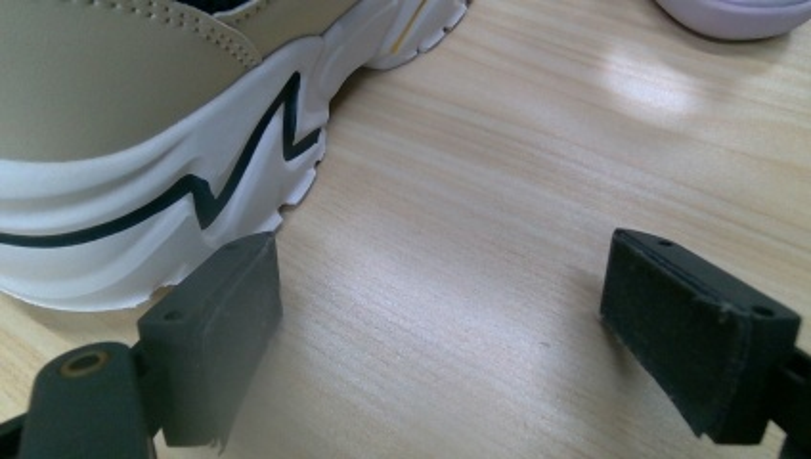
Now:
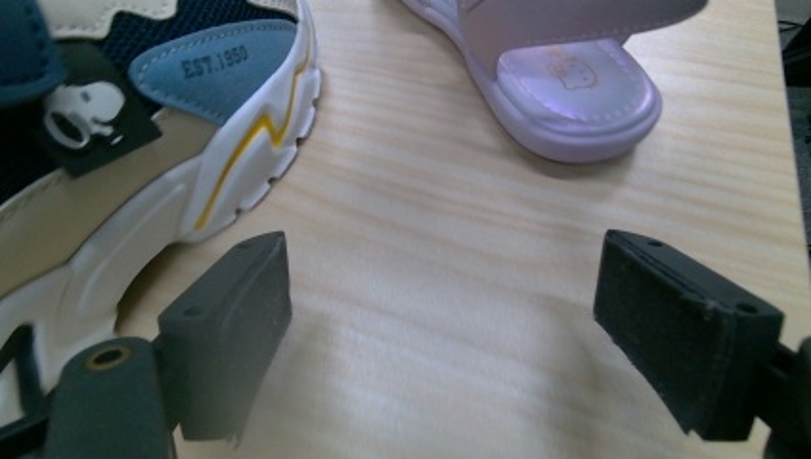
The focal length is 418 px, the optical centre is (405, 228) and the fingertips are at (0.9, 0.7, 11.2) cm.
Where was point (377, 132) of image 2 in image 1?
[536, 3]
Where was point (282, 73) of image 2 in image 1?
out of view
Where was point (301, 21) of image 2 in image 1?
out of view
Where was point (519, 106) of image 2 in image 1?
out of view
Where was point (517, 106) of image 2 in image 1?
out of view
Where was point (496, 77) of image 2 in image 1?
out of view
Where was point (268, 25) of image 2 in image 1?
out of view
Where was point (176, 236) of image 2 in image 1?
[376, 54]
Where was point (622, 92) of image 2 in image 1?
out of view
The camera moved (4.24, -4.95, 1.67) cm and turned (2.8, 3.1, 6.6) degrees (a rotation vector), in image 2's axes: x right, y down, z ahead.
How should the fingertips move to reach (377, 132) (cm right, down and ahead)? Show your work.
Match in image 1: (536, 3)
Lens distortion: small
Corrected for the turn = (536, 3) rotated by (-2.8, -3.1, -6.6) degrees = (484, 20)
Shift in y = 20 - 132 = -112 px
Pixels from centre = 20 - 228 = -208 px
Depth = (focal length × move down - pixels from centre × move ahead) / shift = (418 × (-4.95) - (-208) × 1.67) / (-112) = (-2069.1 - (-347.36)) / (-112) = -1721.74 / (-112) = 15.4 cm
Right of the camera = (x - centre x) × depth / focal length = (377 - 405) × 15.4 / 418 = -1.0 cm
Down from the camera = (y - centre y) × depth / focal length = (132 - 228) × 15.4 / 418 = -3.5 cm
Offset = (right, down, depth) - fingertips = (-1.0, -3.5, 15.4) - (0.9, 0.7, 11.2) = (-1.9, -4.2, 4.2) cm
Between the fingers? no
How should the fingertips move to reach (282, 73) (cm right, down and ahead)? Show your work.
Match in image 1: out of view, so can't triangulate
Depth by eye ≈ 13.5 cm
Right of the camera = (x - centre x) × depth / focal length = (282 - 405) × 13.5 / 418 = -4.0 cm
Down from the camera = (y - centre y) × depth / focal length = (73 - 228) × 13.5 / 418 = -5.0 cm
Offset = (right, down, depth) - fingertips = (-4.0, -5.0, 13.5) - (0.9, 0.7, 11.2) = (-4.9, -5.7, 2.3) cm
Between the fingers? no
